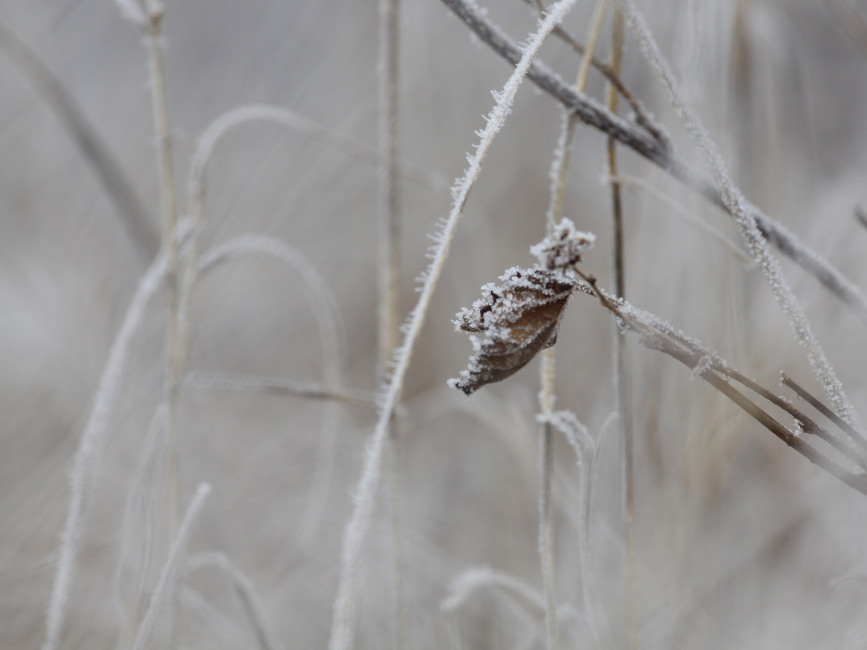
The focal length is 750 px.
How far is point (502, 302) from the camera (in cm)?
12.6
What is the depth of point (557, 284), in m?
0.127
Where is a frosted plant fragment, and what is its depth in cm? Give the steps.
Location: (521, 310)
Opposite edges: (463, 391), (579, 232)
Size in the image = √((579 - 463)² + (391 - 232)²) = 197 px
True size ≈ 3.3 cm
Distance from the camera = focal length × true size / size in the image = 750 × 3.3 / 197 = 12.6 cm
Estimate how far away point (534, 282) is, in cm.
12.6
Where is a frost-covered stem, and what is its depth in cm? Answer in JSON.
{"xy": [746, 222], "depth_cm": 14.5}
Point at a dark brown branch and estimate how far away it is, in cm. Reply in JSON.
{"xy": [726, 389], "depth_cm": 13.5}
